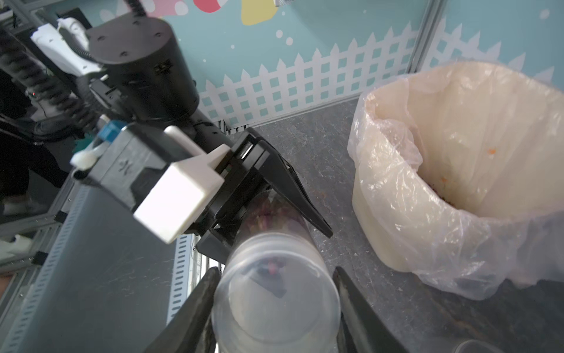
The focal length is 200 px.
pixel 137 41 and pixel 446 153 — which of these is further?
pixel 446 153

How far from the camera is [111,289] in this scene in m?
0.45

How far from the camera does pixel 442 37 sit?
1.973 ft

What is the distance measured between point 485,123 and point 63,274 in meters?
0.93

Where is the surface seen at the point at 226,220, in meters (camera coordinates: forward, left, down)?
(0.170, 0.045, 0.039)

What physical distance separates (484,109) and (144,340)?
69.8 centimetres

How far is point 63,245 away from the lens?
0.54 m

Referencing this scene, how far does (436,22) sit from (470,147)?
504mm

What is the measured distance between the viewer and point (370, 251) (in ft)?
1.34

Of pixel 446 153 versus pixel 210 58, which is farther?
pixel 210 58

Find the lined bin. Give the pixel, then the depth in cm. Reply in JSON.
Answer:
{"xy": [458, 153], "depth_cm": 34.6}

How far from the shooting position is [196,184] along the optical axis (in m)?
0.09

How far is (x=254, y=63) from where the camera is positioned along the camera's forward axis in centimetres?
61.7

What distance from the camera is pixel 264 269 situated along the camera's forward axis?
81 mm

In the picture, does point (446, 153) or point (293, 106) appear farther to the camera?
point (293, 106)

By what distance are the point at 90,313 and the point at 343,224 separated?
58.7cm

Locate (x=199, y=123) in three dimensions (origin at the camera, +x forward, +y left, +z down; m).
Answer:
(0.196, 0.077, -0.044)

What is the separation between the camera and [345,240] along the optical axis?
1.412ft
